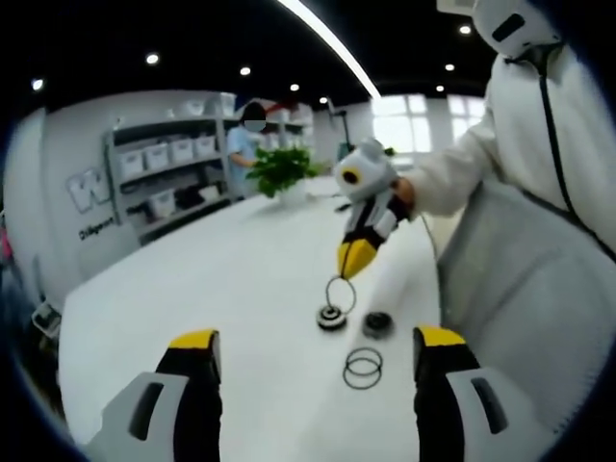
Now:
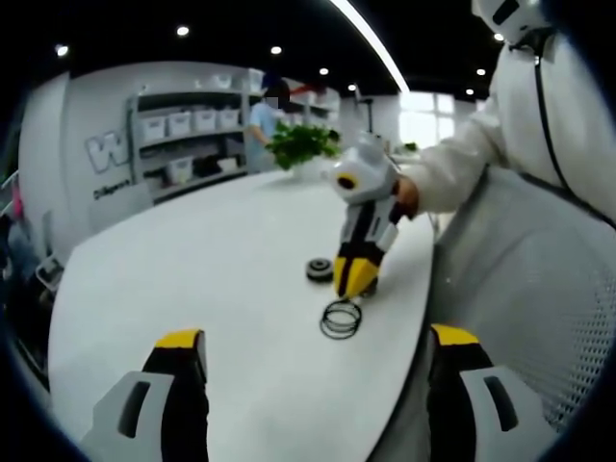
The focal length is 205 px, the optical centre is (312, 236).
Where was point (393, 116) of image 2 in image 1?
[366, 124]
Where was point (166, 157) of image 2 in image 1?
[148, 191]
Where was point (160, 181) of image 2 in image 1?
[144, 216]
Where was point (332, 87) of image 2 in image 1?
[304, 101]
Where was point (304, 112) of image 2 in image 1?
[279, 130]
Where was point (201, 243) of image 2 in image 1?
[198, 293]
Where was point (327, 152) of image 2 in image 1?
[310, 174]
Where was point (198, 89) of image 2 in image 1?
[172, 119]
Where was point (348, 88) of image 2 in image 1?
[320, 100]
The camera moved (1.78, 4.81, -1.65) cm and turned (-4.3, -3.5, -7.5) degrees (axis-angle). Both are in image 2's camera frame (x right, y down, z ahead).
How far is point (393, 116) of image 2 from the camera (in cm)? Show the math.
Same point in image 1: (366, 124)
Lens distortion: too large to triangulate
Depth by eye ≈ 410.1 cm
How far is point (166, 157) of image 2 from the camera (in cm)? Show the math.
Same point in image 1: (148, 191)
Lens distortion: too large to triangulate
Depth by eye ≈ 198.3 cm
